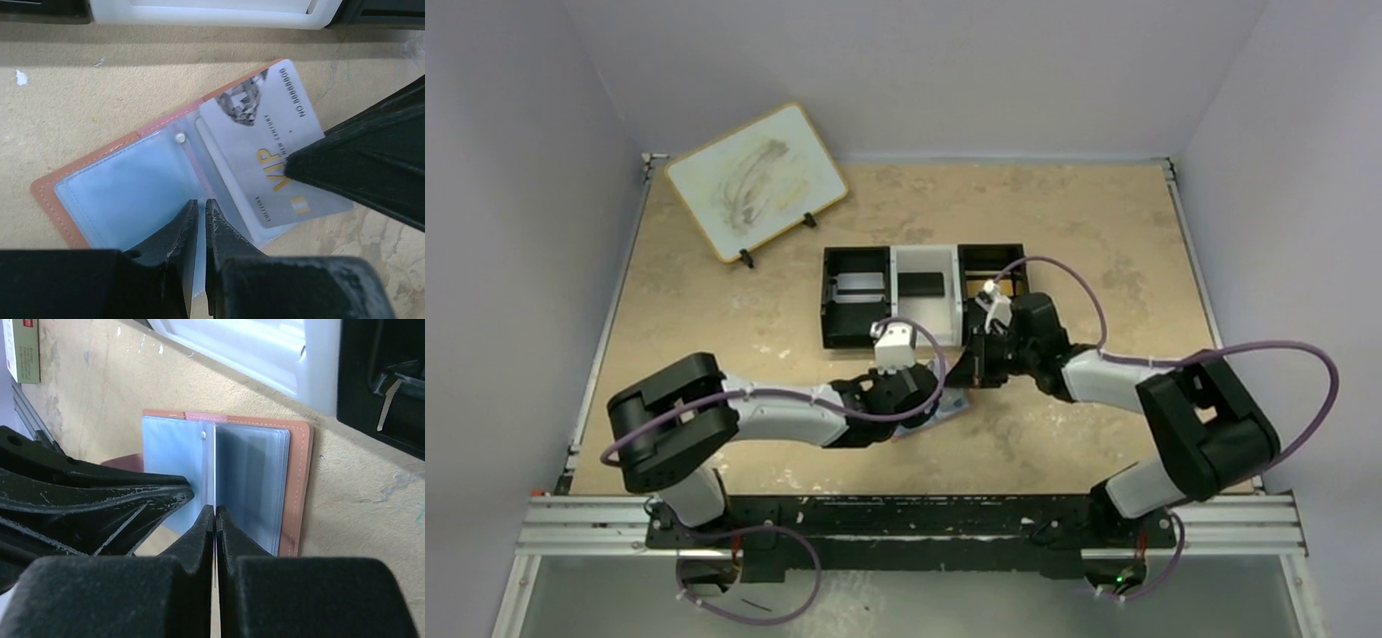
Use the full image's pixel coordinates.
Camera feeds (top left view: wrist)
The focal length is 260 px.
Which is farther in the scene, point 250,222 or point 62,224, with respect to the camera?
point 250,222

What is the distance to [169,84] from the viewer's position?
0.480 feet

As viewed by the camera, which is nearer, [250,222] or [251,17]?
[251,17]

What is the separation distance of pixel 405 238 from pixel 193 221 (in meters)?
0.21

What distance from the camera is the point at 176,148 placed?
150 mm

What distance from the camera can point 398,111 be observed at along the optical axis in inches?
3.94

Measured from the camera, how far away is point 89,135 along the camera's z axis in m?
0.14

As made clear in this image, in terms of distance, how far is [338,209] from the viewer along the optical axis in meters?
0.14

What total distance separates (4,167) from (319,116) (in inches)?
7.38

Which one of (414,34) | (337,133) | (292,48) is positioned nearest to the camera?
(337,133)

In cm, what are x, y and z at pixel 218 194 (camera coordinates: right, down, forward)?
(0.1, 2.1, 16.0)

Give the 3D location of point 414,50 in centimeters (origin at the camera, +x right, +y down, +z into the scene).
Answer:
(15.8, -8.9, 20.3)

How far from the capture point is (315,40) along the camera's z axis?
0.570 feet

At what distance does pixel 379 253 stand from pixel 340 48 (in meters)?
0.17

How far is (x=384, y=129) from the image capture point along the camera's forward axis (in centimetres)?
10.5

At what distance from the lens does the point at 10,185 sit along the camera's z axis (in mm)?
126

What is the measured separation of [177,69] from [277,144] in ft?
0.23
